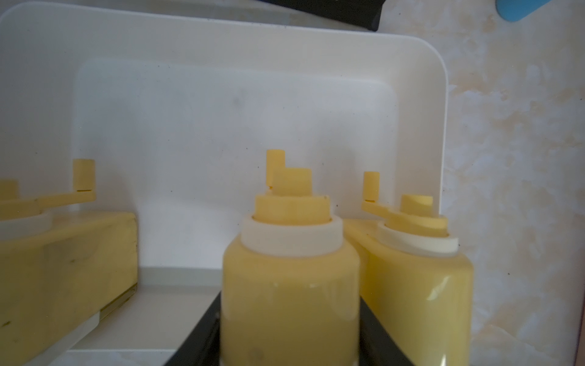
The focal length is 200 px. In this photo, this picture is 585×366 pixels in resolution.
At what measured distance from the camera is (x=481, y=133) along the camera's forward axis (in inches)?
6.80

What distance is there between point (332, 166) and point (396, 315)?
100mm

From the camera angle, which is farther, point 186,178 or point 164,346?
point 186,178

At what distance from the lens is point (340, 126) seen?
0.535 feet

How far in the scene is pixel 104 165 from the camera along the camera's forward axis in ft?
0.503

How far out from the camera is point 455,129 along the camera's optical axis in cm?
17.1

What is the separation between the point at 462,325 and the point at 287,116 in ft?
0.483

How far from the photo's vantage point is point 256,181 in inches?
6.27

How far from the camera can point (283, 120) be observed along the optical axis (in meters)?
0.160

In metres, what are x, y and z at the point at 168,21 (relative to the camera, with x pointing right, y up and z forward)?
(-0.071, 0.086, 0.121)

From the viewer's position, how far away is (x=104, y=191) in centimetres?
15.4

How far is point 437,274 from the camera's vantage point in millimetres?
82

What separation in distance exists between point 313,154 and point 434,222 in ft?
0.300

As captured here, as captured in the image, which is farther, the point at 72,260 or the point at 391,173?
the point at 391,173

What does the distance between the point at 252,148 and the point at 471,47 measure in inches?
7.82

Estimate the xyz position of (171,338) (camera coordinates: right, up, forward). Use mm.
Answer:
(-75, -94, 129)

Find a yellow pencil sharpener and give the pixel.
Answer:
(291, 278)

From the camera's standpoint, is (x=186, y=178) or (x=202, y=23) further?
(x=186, y=178)
